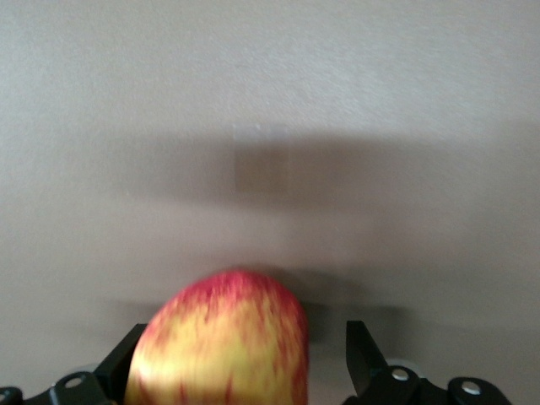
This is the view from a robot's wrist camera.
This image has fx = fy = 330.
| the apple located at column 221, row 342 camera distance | 4.0in |
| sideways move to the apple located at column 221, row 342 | left 0.2in |
